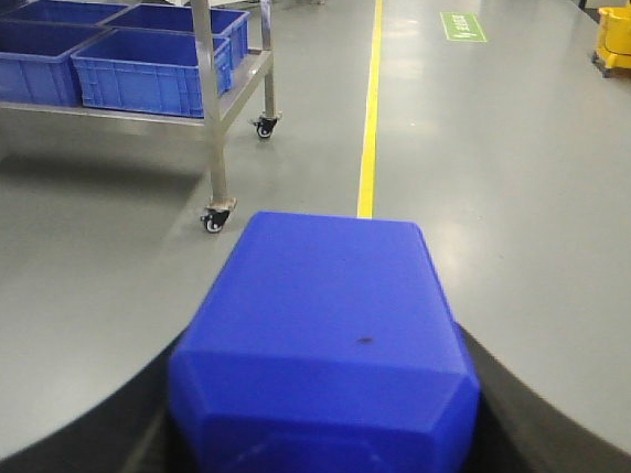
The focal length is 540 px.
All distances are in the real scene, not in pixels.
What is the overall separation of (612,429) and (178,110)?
147.3 centimetres

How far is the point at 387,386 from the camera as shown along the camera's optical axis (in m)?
0.08

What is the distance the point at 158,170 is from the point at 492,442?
2242 mm

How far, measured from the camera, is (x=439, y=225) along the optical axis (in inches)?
76.05

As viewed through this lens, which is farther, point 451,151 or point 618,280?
point 451,151

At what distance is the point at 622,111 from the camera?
2.75 metres

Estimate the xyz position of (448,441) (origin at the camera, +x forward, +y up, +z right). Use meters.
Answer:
(0.078, -0.029, 0.019)

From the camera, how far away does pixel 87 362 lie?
4.666 ft

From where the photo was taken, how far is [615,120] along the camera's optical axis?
2663 mm

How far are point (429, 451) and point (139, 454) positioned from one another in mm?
38

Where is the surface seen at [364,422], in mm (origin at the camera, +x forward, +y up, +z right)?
(75, -25, 7)

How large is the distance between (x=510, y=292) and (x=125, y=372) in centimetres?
111.2

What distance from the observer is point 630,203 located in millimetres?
2067

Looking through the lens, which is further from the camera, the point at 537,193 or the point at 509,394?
the point at 537,193

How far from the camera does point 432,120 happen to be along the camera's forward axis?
8.650 feet

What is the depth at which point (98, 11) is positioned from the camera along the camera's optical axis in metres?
2.11

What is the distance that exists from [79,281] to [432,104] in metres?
1.92

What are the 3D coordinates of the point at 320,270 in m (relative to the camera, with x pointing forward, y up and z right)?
(0.107, -0.007, 0.001)

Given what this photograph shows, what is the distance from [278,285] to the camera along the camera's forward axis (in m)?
0.10

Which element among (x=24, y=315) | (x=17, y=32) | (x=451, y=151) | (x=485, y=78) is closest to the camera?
(x=24, y=315)

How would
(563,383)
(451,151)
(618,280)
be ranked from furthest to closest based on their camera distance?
(451,151) > (618,280) > (563,383)

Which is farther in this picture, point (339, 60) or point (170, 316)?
point (339, 60)

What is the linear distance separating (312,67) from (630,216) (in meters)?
1.90
